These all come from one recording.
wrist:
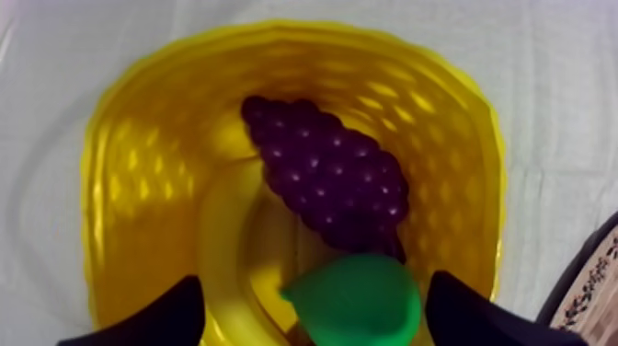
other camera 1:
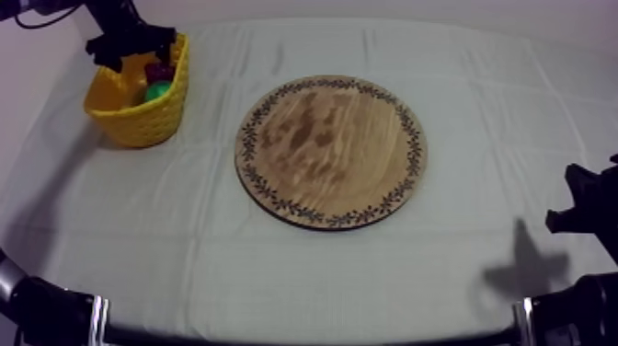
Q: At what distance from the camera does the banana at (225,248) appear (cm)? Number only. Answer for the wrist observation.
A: 23.0
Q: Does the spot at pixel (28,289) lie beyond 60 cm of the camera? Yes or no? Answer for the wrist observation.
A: no
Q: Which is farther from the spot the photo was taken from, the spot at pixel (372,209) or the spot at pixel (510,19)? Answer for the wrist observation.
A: spot at pixel (510,19)
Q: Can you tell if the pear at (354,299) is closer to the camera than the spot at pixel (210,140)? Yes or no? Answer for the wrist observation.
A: yes
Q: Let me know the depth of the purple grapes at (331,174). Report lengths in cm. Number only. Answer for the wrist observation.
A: 20.7
